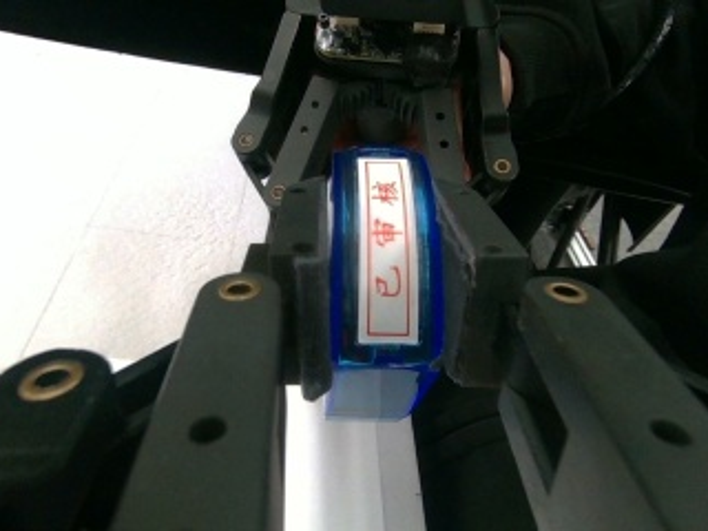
**What's the camera's distance to pixel x=405, y=125? In cm, please. Leave out the unit.**
17.4

**Which is more close to camera, pixel x=344, y=51 or pixel x=65, y=244?**
pixel x=344, y=51

**How far do you reckon pixel x=344, y=51 is from pixel x=678, y=180? In cm, please. Leave out the unit.**
32.8

**Answer this for the image: pixel x=675, y=43 closer to the camera than pixel x=397, y=401? (Y/N)**
N

**Range to pixel x=32, y=182? In cm, please. Leave out the unit.**
31.5

